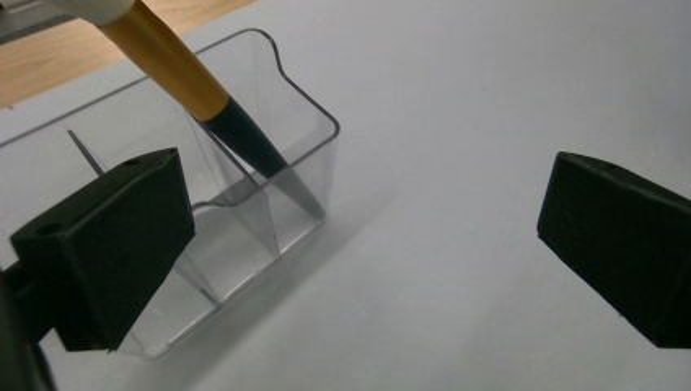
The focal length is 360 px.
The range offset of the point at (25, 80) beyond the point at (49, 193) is 14.8 centimeters.
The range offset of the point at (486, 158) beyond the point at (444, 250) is 3.7 centimeters.
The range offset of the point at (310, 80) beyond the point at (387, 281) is 7.5 centimeters.
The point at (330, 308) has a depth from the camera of 19.8 centimeters.
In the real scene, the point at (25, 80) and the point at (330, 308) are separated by 30.7 centimeters, point to point.
